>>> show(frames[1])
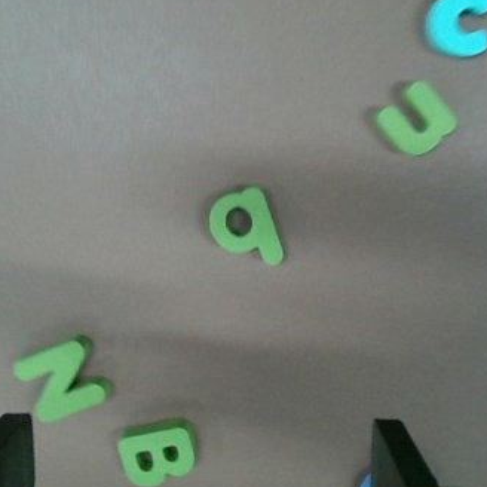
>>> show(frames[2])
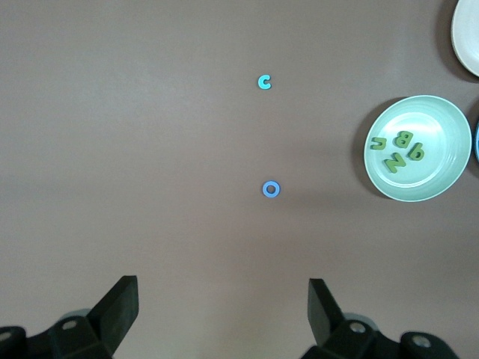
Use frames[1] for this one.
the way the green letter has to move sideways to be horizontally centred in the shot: right.
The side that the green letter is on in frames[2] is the right.
